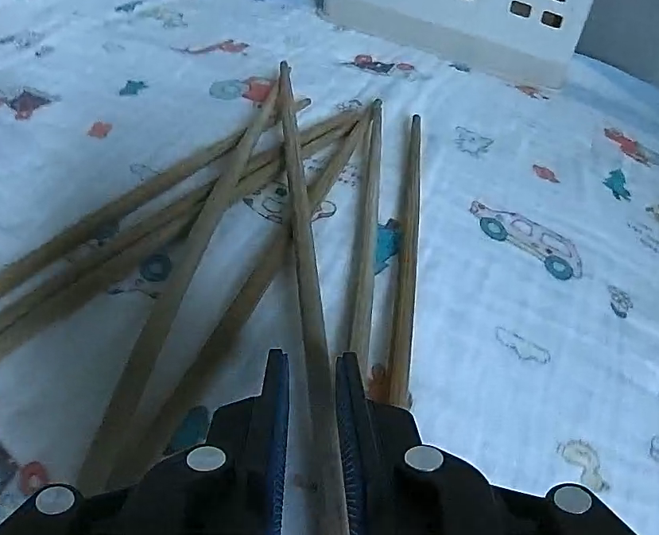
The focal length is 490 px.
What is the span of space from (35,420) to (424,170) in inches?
7.40

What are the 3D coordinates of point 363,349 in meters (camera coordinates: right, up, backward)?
(0.011, -0.026, -0.152)

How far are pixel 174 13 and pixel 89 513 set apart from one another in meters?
0.359

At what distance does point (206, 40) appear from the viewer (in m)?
0.296

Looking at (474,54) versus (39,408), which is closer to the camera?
(39,408)

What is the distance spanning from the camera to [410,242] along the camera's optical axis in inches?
7.21

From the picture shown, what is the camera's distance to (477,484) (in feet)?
0.242

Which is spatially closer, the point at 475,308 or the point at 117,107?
the point at 475,308

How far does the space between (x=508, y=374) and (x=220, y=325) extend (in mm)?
96

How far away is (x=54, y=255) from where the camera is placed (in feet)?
0.546

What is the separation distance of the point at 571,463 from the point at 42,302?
186 millimetres

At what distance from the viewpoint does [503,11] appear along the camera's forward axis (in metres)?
0.274

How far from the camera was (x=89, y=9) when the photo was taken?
33.0 cm

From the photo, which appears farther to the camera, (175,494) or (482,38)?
(482,38)

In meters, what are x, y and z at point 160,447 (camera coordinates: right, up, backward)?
(-0.047, -0.051, -0.126)

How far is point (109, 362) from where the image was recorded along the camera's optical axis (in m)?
0.142

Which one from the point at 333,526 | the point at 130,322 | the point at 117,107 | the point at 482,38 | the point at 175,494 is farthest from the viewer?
the point at 482,38

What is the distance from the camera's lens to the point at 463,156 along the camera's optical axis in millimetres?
233

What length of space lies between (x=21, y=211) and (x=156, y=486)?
16.1 centimetres

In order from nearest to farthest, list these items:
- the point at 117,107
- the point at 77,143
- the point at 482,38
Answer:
the point at 77,143
the point at 117,107
the point at 482,38

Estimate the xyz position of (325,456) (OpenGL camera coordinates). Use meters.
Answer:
(-0.001, -0.052, -0.127)

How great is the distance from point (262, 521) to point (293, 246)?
11.7 centimetres

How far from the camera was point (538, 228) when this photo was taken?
204 mm
